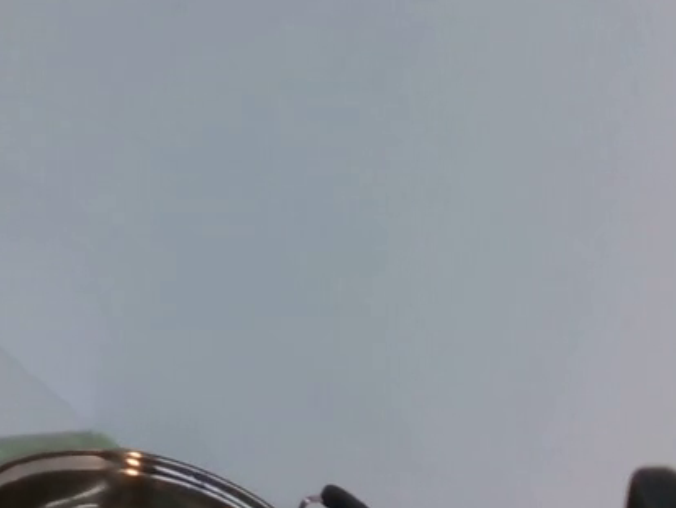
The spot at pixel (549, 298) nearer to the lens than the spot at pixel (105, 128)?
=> Yep.
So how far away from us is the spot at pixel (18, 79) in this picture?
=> About 37.8in.
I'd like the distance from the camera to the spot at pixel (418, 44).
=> About 27.2in.
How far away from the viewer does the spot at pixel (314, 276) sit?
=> About 30.3in.
